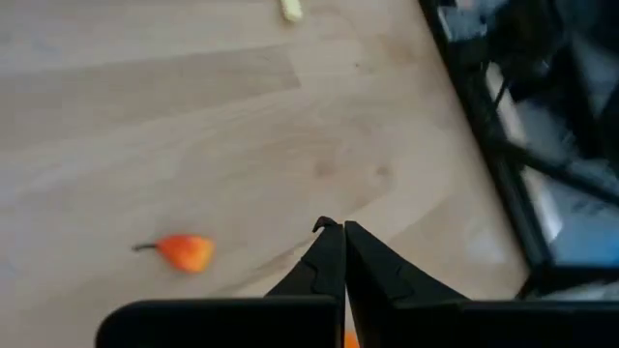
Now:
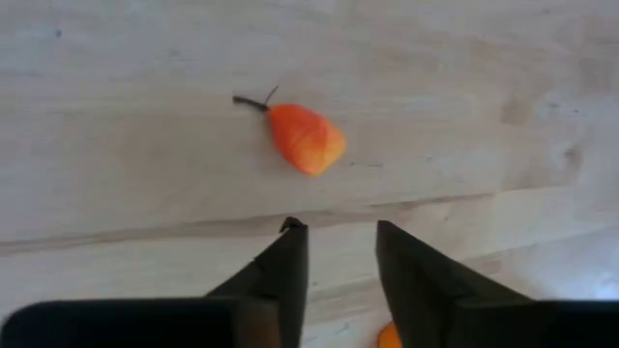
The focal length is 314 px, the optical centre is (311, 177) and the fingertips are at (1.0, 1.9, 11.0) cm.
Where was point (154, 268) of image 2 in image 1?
out of view
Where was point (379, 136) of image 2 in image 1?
[237, 226]
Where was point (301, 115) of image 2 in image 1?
[175, 241]
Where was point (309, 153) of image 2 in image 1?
[187, 259]
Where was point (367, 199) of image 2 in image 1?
[251, 266]
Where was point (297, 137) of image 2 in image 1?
[178, 254]
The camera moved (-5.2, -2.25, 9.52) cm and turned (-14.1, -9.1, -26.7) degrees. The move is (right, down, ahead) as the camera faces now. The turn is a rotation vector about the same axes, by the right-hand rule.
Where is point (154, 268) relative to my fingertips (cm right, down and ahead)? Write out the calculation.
Match in image 1: out of view, so can't triangulate
Depth by eye ≈ 13.5 cm
Right of the camera = (x - centre x) · depth / focal length = (154 - 311) · 13.5 / 314 = -6.8 cm
Down from the camera = (y - centre y) · depth / focal length = (268 - 177) · 13.5 / 314 = 3.9 cm
From the fingertips = (right, down, depth) - fingertips = (-6.8, 3.9, 13.5) - (1.0, 1.9, 11.0) = (-7.8, 2.0, 2.5) cm
Between the fingers? no
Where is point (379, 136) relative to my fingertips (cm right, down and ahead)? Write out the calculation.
Match in image 1: (237, 226)
Lens distortion: small
Without the rotation = (237, 226) rotated by (14.1, 9.1, 26.7) degrees = (290, 124)
Parallax in x = 290 - 379 = -89 px
Pixels from centre = 290 - 311 = -21 px
Depth = (focal length · move right - pixels from centre · move ahead) / parallax = (314 · (-5.2) - (-21) · 9.52) / (-89) = (-1632.8 - (-199.92)) / (-89) = -1432.88 / (-89) = 16.1 cm
Right of the camera = (x - centre x) · depth / focal length = (379 - 311) · 16.1 / 314 = 3.5 cm
Down from the camera = (y - centre y) · depth / focal length = (136 - 177) · 16.1 / 314 = -2.1 cm
From the fingertips = (right, down, depth) - fingertips = (3.5, -2.1, 16.1) - (1.0, 1.9, 11.0) = (2.5, -4.0, 5.1) cm
Between the fingers? no
